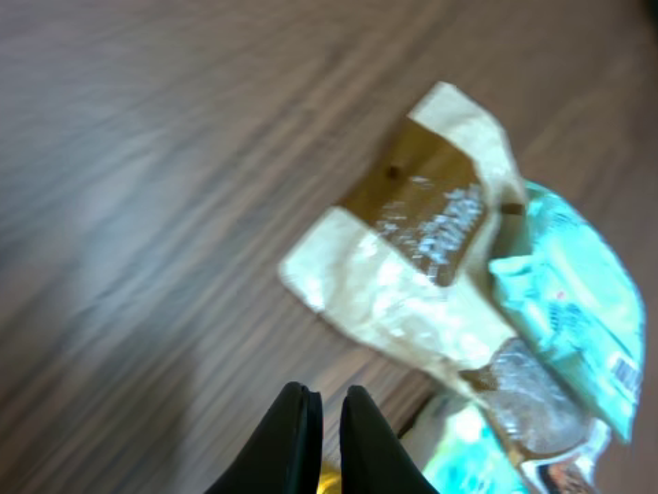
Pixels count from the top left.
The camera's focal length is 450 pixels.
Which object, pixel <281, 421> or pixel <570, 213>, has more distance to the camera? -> Pixel <570, 213>
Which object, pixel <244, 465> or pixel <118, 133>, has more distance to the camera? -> Pixel <118, 133>
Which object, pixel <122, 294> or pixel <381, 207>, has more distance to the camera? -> Pixel <381, 207>
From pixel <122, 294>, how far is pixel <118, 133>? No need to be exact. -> 62mm
